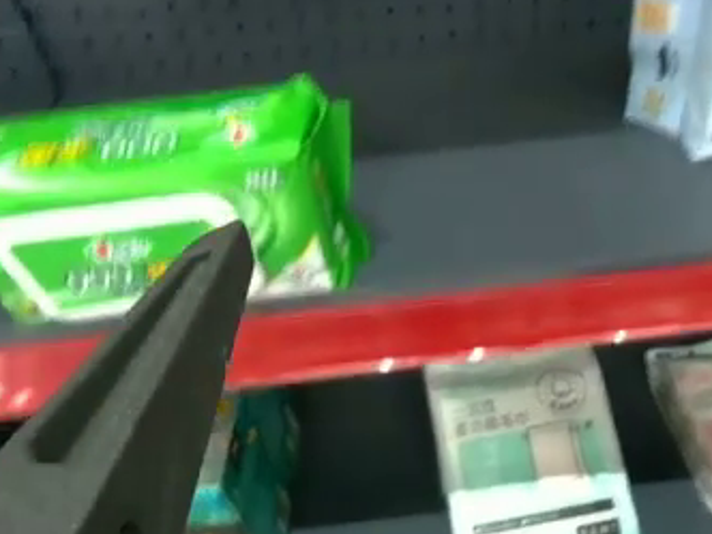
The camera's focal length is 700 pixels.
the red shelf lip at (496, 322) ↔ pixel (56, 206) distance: 9.1 inches
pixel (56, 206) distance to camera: 14.1 inches
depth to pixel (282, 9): 24.7 inches
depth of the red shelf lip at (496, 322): 15.5 inches
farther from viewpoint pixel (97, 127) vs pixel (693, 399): pixel (693, 399)
